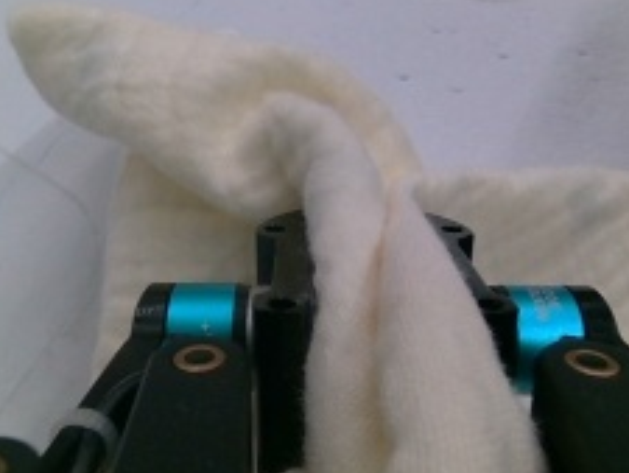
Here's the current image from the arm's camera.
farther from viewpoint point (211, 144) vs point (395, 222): Point (211, 144).
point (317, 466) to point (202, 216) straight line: 7.0 centimetres.
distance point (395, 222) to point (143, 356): 4.1 centimetres.
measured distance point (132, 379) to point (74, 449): 1.5 centimetres.
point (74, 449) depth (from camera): 6.1 centimetres.
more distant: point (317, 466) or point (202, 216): Point (202, 216).
